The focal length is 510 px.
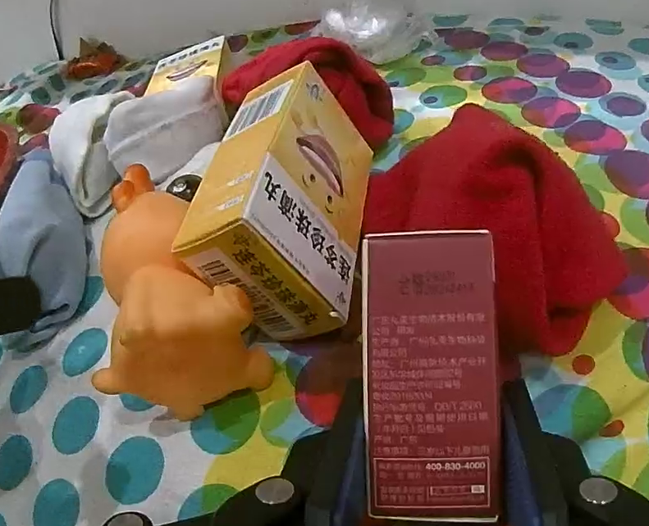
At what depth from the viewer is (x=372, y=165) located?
0.22 metres

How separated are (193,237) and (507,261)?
8.3 cm

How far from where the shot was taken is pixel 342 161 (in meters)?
0.18

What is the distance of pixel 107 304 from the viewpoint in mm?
210

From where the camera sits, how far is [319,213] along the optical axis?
0.513ft

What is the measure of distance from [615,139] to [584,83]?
0.05 m

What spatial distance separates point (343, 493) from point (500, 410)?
0.04 m

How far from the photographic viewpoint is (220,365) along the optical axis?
0.14m

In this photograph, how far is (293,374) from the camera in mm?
159

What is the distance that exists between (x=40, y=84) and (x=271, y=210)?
0.46 meters

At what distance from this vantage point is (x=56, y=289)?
0.668 ft

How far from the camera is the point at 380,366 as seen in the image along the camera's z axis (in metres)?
0.10

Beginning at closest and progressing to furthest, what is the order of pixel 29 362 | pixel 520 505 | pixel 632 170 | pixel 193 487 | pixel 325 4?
pixel 520 505 < pixel 193 487 < pixel 632 170 < pixel 29 362 < pixel 325 4

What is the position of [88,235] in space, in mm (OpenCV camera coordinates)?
(-130, -15, 253)

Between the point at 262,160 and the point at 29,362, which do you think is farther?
the point at 29,362

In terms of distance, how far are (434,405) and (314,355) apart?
0.232ft

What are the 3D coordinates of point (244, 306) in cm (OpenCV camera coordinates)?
(-2.1, 1.1, 13.3)

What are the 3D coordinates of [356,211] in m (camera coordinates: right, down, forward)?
(0.011, -0.018, 0.179)

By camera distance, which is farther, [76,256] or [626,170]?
[76,256]

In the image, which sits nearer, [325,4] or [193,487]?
[193,487]

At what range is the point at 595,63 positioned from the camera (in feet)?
0.78

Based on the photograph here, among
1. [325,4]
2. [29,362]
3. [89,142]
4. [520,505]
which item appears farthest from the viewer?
[325,4]

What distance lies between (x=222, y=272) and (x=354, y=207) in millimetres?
59
